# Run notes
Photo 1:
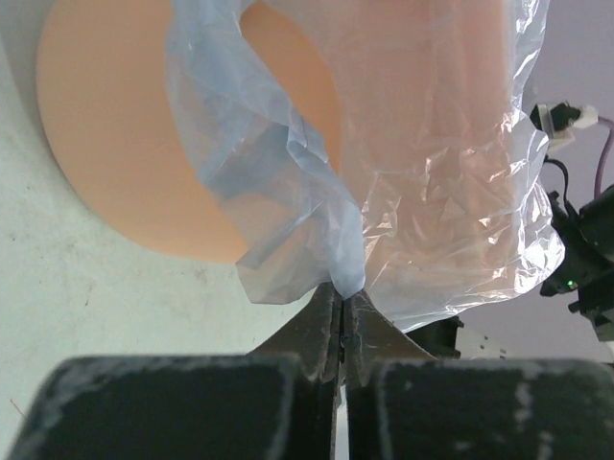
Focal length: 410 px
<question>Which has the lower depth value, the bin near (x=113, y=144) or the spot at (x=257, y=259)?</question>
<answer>The spot at (x=257, y=259).</answer>
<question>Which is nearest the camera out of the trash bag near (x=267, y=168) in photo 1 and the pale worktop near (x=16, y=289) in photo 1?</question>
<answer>The trash bag.</answer>
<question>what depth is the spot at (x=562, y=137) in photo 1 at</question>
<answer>0.362 metres.</answer>
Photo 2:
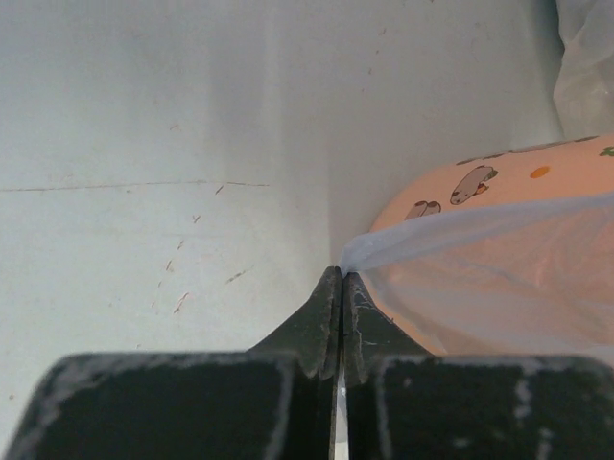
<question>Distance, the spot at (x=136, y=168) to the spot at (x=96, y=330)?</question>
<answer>0.076 metres.</answer>
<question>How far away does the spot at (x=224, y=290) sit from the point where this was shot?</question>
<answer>0.226 metres.</answer>
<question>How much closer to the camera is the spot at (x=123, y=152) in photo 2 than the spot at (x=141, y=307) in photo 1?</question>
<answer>0.105 metres.</answer>
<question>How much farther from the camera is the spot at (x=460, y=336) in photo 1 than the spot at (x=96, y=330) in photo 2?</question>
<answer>0.337 metres.</answer>
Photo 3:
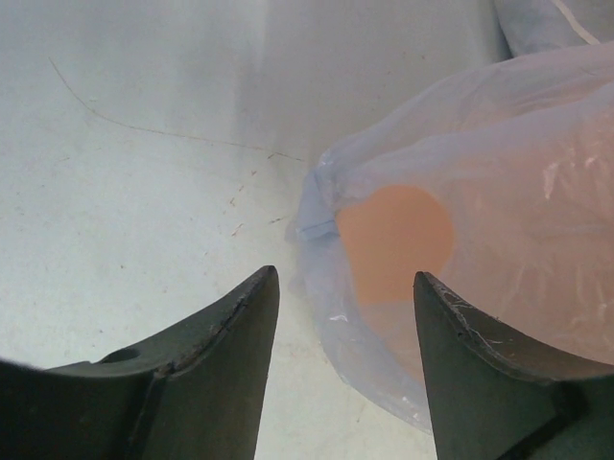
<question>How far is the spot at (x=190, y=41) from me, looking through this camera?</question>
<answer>0.288 metres.</answer>
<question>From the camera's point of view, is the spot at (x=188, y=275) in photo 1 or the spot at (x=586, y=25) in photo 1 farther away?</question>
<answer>The spot at (x=586, y=25) in photo 1.</answer>
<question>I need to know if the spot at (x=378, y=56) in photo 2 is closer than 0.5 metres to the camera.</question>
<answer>Yep.</answer>
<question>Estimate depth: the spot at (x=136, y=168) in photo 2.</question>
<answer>0.202 metres.</answer>
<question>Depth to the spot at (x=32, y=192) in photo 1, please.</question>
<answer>0.245 metres.</answer>
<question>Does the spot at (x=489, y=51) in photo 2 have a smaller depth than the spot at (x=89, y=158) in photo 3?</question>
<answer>Nope.</answer>
